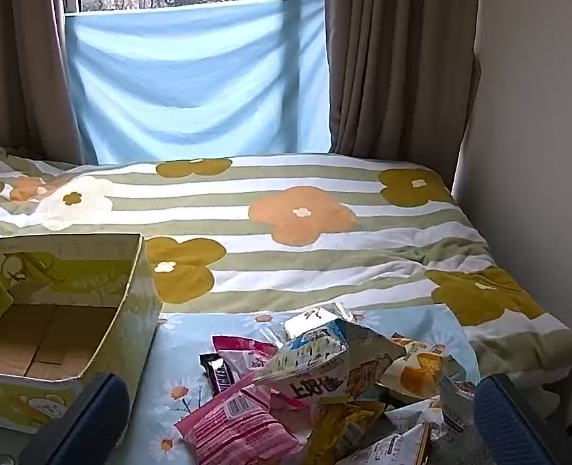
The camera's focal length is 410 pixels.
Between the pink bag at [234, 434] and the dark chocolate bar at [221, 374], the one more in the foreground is the pink bag.
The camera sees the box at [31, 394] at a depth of 31.9 cm.
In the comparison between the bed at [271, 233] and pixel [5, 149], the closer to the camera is the bed at [271, 233].
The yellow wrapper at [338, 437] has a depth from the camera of 36.4 cm.
